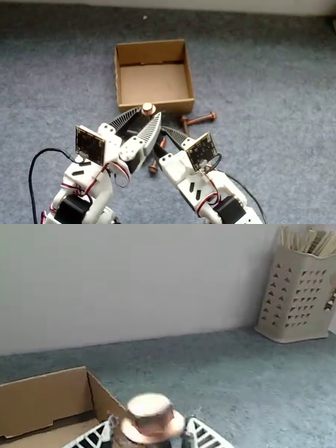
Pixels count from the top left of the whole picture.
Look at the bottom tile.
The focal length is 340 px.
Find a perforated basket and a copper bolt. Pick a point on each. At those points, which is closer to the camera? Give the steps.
Perforated basket: at (305, 288), depth ≈ 58.7 cm
Copper bolt: at (154, 446), depth ≈ 10.8 cm
Depths: 10.8 < 58.7
Closer to the camera: copper bolt
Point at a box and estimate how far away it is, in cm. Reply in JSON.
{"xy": [10, 408], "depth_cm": 33.6}
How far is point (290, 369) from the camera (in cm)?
55.2
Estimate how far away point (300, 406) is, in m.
0.462
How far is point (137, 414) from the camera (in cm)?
11.0
